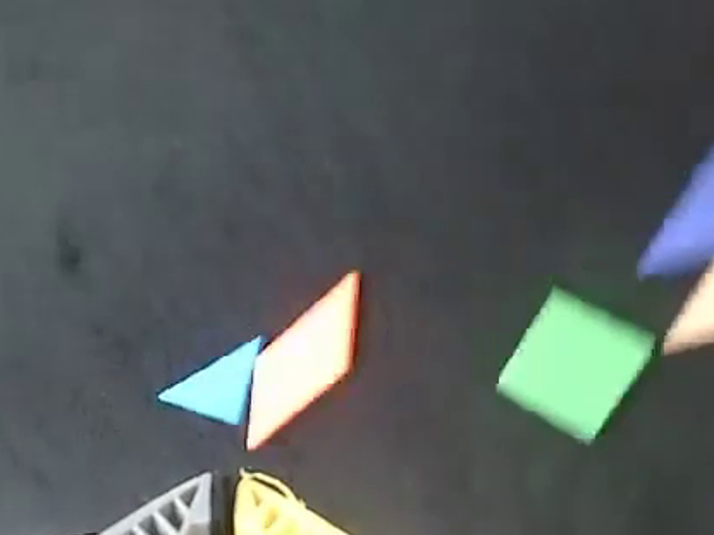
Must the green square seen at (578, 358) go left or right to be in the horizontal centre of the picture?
left
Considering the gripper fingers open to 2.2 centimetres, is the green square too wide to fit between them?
yes
